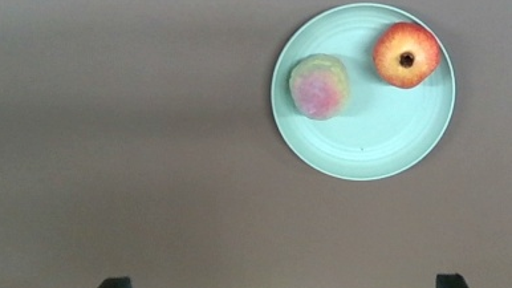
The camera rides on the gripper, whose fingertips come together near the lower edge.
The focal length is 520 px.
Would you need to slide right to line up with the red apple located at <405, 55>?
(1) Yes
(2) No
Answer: (1) Yes
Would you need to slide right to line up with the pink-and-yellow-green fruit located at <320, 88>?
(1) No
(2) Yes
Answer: (2) Yes
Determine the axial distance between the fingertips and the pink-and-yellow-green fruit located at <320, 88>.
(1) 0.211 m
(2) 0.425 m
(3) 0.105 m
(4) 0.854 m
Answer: (2) 0.425 m
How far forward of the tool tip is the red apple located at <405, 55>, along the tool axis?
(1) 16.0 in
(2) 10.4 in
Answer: (1) 16.0 in
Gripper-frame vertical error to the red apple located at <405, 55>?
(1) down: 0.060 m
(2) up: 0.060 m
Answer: (2) up: 0.060 m
